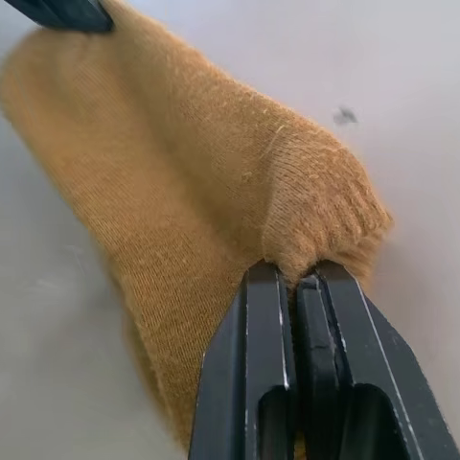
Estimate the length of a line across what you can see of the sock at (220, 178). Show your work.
Actual size: about 7.2 cm
Opposite edges: (99, 244), (318, 126)
Apparent size = sqrt((318 - 99)^2 + (244 - 126)^2) = 249 px
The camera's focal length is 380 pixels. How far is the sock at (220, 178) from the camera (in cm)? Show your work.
Depth = focal length * actual size / apparent size = 380 * 7.2 / 249 = 11.0 cm
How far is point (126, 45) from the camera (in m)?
0.146
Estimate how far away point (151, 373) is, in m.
0.101
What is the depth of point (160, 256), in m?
0.108
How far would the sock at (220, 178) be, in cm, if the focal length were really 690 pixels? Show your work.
Depth = focal length * actual size / apparent size = 690 * 7.2 / 249 = 20.0 cm
